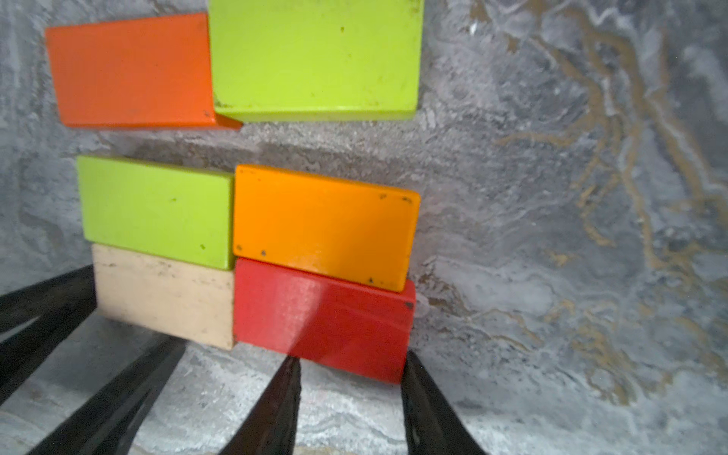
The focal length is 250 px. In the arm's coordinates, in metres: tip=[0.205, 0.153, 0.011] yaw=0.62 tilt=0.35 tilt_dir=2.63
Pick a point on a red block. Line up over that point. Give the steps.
Red block: pixel (323, 315)
Where the gripper would land: (356, 358)
Error right in the picture ≈ -0.008 m
Error up in the picture ≈ 0.024 m
Picture right, in the arm's axes = (cos(yaw), sin(yaw)) = (cos(0.62), sin(0.62)) = (0.814, 0.581)
Picture up, in the arm's axes = (-sin(yaw), cos(yaw)) = (-0.581, 0.814)
Move = error right × picture right + error up × picture up = -0.008 × (0.814, 0.581) + 0.024 × (-0.581, 0.814) = (-0.020, 0.015) m
Goal = tip + move = (0.205, 0.153) + (-0.020, 0.015) = (0.185, 0.168) m
Distance to move = √((-0.020)² + 0.015²) = 0.025 m
Lined up to begin with (within 0.02 m)? 0.025 ≥ 0.02, so no
